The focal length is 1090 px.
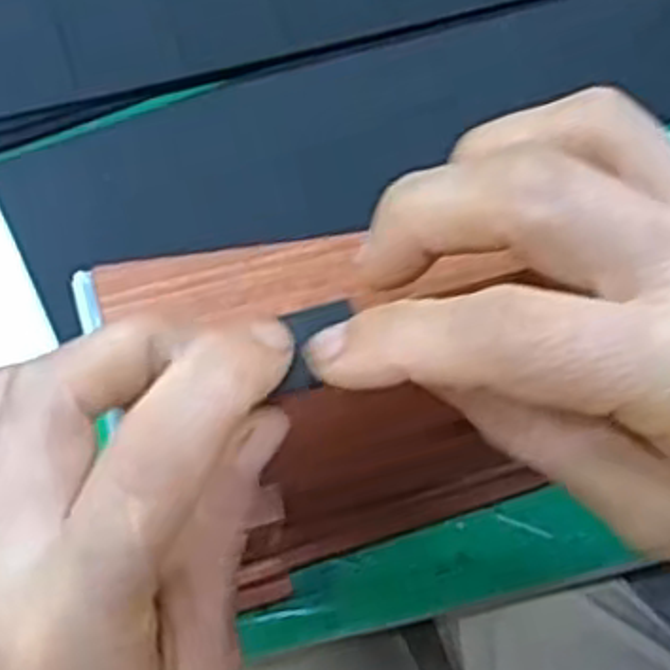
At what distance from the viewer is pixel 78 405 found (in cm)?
20.3

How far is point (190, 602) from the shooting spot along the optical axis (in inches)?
8.31

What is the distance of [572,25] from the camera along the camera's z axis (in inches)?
20.04

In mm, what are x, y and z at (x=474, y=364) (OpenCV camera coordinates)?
(23, 5, 188)

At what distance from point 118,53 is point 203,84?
40mm

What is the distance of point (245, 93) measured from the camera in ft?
1.58

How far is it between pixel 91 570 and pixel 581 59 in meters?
0.40

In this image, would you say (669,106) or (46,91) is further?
(669,106)

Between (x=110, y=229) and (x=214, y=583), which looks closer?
(x=214, y=583)

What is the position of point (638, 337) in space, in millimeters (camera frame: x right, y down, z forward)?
(48, 0, 180)

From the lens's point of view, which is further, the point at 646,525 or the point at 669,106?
the point at 669,106

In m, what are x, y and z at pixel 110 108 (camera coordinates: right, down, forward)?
(-0.099, -0.100, 0.471)

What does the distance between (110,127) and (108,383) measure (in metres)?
0.28

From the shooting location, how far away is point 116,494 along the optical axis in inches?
7.09

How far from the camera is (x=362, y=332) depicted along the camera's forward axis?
200 mm

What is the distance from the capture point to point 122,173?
460 millimetres

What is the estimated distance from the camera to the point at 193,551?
21.2 centimetres

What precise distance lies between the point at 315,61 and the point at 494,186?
12.58 inches

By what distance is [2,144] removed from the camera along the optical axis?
45.6 cm

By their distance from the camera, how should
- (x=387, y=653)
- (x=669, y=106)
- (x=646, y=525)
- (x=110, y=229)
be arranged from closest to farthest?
(x=646, y=525), (x=110, y=229), (x=669, y=106), (x=387, y=653)

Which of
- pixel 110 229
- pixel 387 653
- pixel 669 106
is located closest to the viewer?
pixel 110 229

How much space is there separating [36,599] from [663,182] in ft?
0.43

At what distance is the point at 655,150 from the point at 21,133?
12.81 inches
